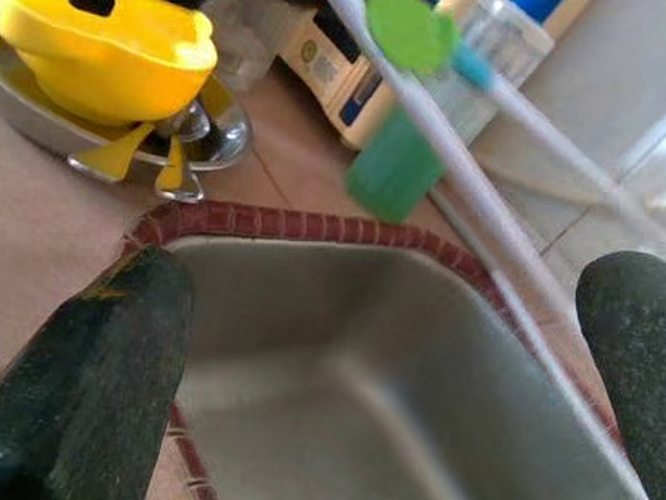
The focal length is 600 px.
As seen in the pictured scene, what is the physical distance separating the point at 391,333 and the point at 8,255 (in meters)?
0.328

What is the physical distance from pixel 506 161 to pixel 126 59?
1.264 feet

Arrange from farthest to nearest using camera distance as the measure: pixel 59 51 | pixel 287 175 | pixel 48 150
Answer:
pixel 287 175
pixel 48 150
pixel 59 51

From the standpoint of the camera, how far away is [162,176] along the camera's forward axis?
28.3 centimetres

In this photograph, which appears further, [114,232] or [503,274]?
[503,274]

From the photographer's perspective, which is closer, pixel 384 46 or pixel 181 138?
pixel 384 46

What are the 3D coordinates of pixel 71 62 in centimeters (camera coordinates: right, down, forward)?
(-11.7, -8.4, 26.2)

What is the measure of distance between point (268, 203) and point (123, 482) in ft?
1.002

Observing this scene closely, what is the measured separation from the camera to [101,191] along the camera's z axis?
0.917 feet

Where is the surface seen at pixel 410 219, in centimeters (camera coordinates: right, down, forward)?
(6.3, -2.5, 47.8)

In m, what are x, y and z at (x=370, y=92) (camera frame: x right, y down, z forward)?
(0.029, -0.120, 0.443)

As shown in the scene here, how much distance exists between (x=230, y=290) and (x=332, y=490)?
181mm

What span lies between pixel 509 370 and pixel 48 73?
36.9 centimetres

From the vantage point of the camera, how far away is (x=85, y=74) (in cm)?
26.9

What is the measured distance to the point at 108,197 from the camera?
279 millimetres

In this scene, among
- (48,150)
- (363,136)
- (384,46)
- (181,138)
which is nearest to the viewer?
(384,46)

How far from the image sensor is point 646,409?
80mm

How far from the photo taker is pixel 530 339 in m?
0.452

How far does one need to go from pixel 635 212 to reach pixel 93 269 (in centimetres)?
42.0

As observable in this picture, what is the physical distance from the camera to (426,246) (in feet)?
1.556

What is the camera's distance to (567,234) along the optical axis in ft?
1.696

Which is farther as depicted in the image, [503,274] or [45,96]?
[503,274]

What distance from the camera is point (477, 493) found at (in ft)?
1.539
